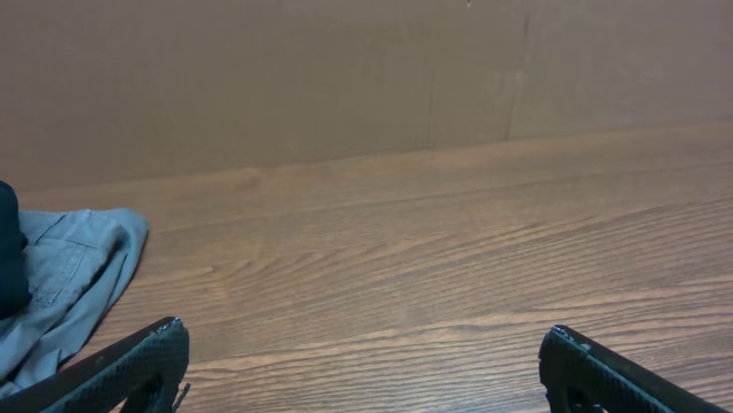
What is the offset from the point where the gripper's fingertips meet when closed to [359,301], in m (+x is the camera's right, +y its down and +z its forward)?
(-0.007, 0.051, 0.241)

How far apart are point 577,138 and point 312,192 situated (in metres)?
0.475

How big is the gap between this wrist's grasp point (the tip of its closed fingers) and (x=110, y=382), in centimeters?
5.4

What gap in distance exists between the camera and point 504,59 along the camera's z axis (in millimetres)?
581

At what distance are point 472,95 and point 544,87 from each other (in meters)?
0.128

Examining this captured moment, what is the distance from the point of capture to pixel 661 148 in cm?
59.4

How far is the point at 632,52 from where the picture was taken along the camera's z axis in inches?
24.13

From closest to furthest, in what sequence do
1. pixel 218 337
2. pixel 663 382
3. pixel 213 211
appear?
pixel 663 382
pixel 218 337
pixel 213 211

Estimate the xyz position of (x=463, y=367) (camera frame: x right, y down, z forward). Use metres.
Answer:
(0.071, 0.118, 0.274)

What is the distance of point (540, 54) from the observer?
587 mm

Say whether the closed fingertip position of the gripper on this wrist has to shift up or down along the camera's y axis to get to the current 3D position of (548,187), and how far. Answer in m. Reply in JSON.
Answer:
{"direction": "up", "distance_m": 0.061}

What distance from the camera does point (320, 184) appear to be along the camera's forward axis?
539 millimetres

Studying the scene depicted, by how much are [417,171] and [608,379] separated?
502 mm

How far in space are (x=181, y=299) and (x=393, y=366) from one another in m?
0.208

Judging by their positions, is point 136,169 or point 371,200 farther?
point 136,169

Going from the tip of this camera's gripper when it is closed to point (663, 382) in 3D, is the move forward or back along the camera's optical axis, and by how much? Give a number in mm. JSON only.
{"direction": "back", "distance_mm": 32}

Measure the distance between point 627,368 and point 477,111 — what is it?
0.596 meters

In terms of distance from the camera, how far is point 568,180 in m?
0.517

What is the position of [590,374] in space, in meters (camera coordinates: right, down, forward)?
(0.046, 0.034, 0.075)

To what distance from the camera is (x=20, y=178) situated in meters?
0.549

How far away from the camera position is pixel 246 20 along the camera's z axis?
0.490 metres

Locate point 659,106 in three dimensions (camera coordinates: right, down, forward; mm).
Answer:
(535, -186, 675)

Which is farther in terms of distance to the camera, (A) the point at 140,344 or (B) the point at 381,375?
(B) the point at 381,375

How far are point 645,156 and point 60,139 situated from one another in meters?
0.875

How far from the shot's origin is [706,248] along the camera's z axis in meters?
0.380

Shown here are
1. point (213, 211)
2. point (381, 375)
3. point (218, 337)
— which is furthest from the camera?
point (213, 211)

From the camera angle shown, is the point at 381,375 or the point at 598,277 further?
the point at 598,277
